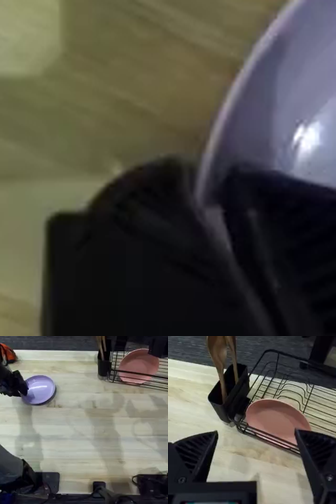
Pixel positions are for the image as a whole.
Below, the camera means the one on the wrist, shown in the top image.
depth at the surface at [99, 131]: 20.9 cm
true distance the surface at [120, 164] to the surface at [133, 85]: 2.4 cm
camera-to-surface at [120, 164] distance: 21.5 cm
est. distance the surface at [21, 332] to the surface at [101, 106]: 7.7 cm
camera depth of the surface at [158, 40]: 20.2 cm
depth of the surface at [21, 332]: 23.2 cm
